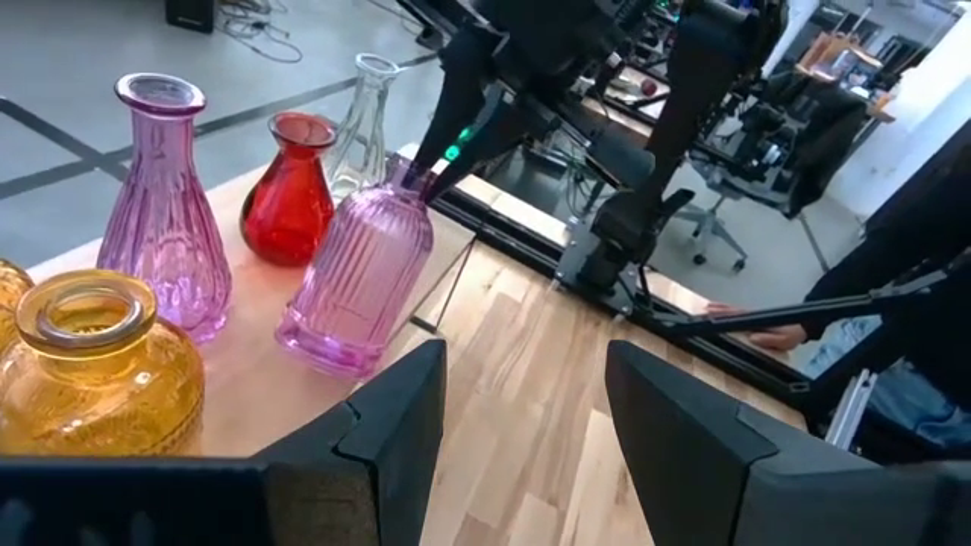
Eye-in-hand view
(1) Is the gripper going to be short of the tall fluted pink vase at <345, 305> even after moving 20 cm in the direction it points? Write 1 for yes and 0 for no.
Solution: 0
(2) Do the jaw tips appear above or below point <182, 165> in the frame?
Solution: below
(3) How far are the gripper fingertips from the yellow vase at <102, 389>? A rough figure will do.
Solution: 14 cm
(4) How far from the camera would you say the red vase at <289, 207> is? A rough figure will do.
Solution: 34 cm
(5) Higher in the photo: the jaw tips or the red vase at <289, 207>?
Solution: the red vase at <289, 207>
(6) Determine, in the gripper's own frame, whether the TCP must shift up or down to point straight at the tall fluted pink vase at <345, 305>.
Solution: down
